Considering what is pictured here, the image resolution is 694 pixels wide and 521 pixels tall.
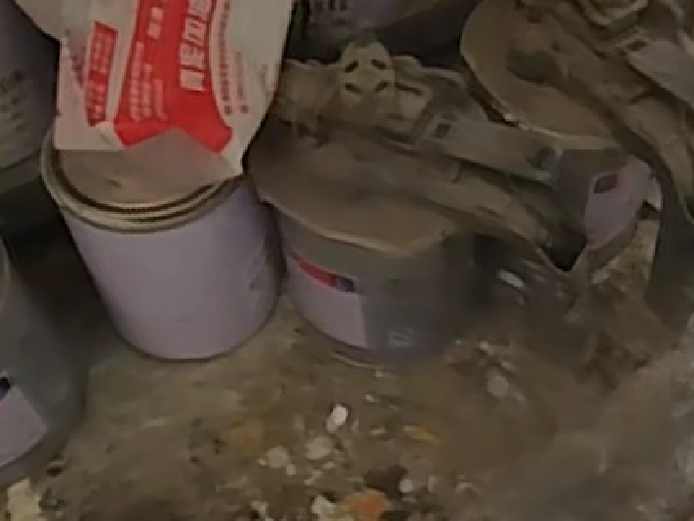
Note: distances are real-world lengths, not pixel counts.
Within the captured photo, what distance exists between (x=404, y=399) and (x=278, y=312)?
0.302 feet

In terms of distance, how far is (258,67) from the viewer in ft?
1.652

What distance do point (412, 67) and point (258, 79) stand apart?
2.91 inches

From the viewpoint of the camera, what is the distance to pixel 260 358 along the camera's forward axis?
61.1cm

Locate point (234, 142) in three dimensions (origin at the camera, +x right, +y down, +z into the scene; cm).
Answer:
(-4.9, -5.1, 45.9)

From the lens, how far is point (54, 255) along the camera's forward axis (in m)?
0.643

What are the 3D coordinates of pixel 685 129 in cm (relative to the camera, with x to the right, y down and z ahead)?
(16.5, -6.3, 51.2)

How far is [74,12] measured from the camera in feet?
1.476

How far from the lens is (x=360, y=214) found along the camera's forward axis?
19.41 inches

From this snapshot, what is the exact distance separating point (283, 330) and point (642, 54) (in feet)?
0.843

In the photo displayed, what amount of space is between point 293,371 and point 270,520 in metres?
0.091

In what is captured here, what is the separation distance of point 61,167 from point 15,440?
144 millimetres

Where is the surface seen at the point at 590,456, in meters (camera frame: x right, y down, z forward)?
(0.060, 0.049, 0.256)

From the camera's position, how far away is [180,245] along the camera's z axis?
0.538 meters

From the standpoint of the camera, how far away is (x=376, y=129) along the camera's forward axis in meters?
0.475

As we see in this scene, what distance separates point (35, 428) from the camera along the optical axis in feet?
1.806

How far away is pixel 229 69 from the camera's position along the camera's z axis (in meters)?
0.494
